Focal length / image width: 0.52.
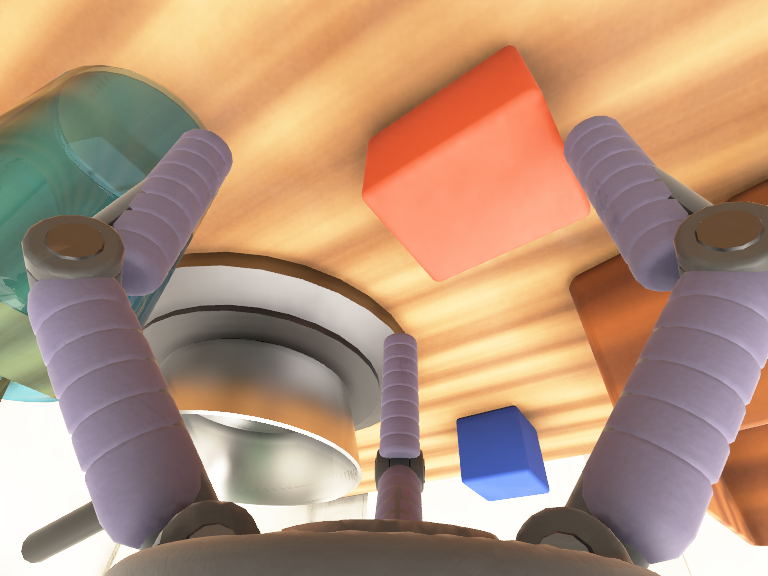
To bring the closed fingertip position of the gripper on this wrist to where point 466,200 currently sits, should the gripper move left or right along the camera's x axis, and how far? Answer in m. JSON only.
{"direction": "right", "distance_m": 0.022}

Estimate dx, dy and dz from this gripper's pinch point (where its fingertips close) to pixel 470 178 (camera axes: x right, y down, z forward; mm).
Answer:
(22, -15, -4)

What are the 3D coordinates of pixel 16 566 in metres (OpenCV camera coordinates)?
(-1.243, 0.942, 1.386)

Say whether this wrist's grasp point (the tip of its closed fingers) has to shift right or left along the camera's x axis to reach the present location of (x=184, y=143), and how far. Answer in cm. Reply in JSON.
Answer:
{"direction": "left", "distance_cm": 5.2}

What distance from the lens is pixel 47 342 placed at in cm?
6.2

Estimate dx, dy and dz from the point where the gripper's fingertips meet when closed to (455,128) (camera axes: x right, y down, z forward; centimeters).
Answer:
(1.7, -2.8, -1.0)

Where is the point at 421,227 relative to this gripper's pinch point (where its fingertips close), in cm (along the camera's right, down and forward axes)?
(0.9, -0.3, 1.1)

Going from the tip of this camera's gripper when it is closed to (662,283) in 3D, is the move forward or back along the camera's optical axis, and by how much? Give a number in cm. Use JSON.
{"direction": "back", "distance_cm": 5.5}

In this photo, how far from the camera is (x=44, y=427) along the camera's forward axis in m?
1.58

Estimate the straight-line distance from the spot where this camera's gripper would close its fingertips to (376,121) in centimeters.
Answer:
5.2

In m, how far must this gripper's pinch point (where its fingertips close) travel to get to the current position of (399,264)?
0.08

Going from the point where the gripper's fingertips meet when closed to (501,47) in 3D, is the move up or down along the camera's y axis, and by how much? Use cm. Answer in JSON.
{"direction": "up", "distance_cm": 6.1}

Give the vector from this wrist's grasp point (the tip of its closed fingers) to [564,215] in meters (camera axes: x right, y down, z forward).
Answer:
(0.055, -0.006, 0.005)

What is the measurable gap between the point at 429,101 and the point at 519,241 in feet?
0.19

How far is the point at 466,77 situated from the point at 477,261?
0.06 meters

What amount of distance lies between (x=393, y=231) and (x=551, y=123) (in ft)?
0.19

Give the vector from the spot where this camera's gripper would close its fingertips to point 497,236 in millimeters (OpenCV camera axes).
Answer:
(35, 0, 12)

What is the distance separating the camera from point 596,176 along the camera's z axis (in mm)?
88

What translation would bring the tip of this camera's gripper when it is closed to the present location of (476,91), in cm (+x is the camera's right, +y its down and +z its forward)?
(2.4, -4.2, -0.4)

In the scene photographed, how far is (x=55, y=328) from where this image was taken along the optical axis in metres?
0.06
